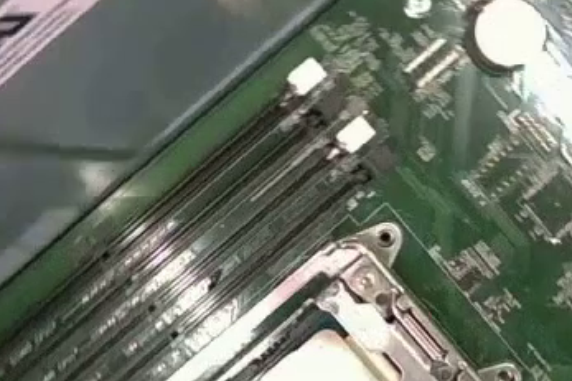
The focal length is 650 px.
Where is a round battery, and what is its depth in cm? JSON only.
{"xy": [508, 28], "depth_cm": 19.1}
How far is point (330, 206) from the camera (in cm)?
19.5
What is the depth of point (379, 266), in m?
0.193
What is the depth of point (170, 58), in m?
0.140
